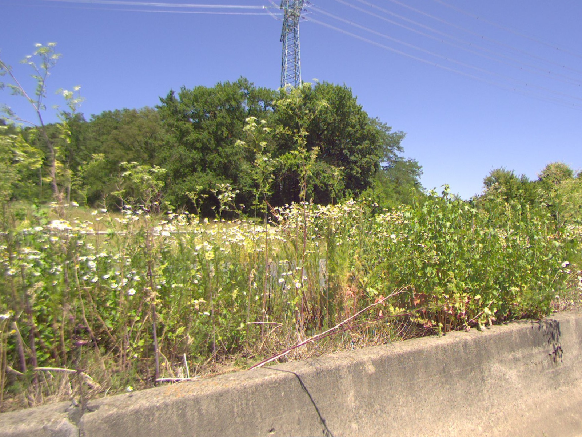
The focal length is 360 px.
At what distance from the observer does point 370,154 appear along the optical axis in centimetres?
4880

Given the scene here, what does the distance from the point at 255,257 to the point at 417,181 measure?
2577 inches

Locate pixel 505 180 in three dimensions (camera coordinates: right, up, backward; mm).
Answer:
(26188, 4482, -42100)

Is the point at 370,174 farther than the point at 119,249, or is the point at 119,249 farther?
the point at 370,174

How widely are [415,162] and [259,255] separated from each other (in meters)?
63.5

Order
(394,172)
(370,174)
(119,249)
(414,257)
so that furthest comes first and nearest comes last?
(394,172) → (370,174) → (119,249) → (414,257)

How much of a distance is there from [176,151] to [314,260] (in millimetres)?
42470

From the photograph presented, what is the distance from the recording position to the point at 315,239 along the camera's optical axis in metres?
2.46

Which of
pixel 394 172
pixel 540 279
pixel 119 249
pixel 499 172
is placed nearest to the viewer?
pixel 540 279

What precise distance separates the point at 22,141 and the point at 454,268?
296 centimetres

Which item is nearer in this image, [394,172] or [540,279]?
[540,279]

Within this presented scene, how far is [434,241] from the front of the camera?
2388 mm

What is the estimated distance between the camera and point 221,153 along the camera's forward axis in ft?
137

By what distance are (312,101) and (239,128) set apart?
1.45ft

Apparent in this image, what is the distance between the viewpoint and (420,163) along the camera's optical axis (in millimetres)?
60128

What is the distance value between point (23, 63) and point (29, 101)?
19 centimetres

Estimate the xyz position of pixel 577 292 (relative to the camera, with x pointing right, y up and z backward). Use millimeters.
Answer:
(3042, -761, -3602)

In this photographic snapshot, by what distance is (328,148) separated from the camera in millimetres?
49542

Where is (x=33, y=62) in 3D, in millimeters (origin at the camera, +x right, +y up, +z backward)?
(-1309, 762, -1930)

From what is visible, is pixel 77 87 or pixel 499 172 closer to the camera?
pixel 77 87

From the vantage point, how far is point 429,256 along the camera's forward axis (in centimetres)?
241

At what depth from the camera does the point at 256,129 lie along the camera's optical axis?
6.67 feet

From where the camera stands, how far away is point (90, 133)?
7769 centimetres
